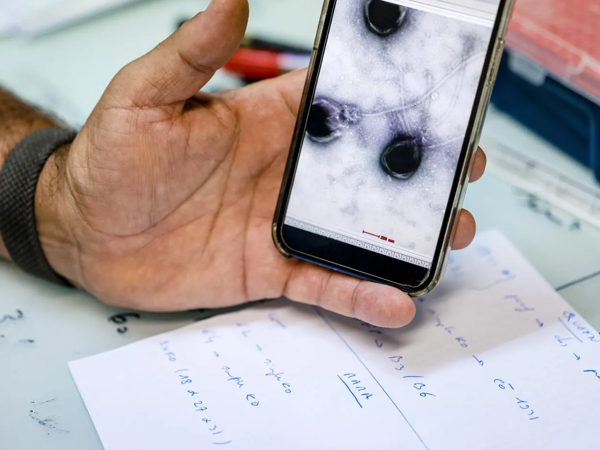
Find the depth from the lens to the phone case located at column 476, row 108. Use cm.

~45.7 cm

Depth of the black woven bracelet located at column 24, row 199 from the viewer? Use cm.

~51.7 cm

